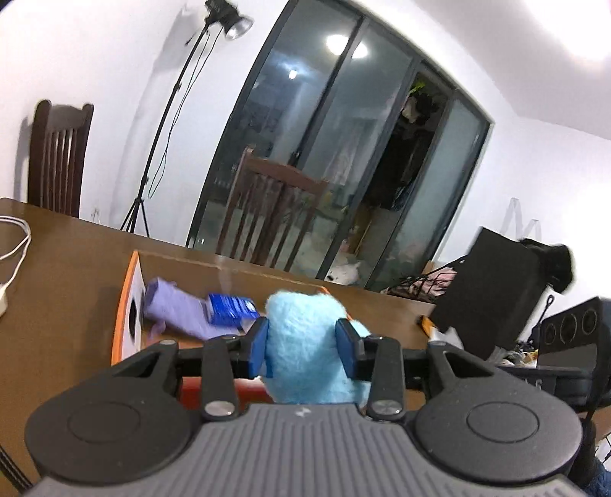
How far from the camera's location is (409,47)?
1.79 metres

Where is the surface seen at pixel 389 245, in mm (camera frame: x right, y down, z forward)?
(807, -99, 2609)

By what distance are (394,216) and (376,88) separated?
46.44 inches

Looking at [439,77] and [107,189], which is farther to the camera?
[439,77]

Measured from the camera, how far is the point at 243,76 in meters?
1.53

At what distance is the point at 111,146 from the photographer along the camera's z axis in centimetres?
118.9

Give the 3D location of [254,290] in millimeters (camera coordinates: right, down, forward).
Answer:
(-82, 58, 465)

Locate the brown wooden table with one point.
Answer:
[57,275]

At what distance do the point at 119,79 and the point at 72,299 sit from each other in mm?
1140

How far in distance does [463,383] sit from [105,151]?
5.215 ft

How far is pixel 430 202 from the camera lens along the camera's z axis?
254.0 centimetres

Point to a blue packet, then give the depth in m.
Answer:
(231, 308), 0.405 m

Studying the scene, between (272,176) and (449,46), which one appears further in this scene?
(449,46)

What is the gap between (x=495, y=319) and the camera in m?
0.57

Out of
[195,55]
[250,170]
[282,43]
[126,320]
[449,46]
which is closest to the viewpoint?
[126,320]

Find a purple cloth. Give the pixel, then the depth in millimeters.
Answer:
(176, 314), 332 millimeters

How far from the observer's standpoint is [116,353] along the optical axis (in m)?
0.19

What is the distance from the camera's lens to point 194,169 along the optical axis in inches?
66.76

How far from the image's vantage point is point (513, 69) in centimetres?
165.6

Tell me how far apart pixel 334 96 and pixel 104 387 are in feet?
7.18

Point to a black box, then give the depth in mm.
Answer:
(492, 294), 607 mm

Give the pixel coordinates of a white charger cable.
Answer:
(28, 236)
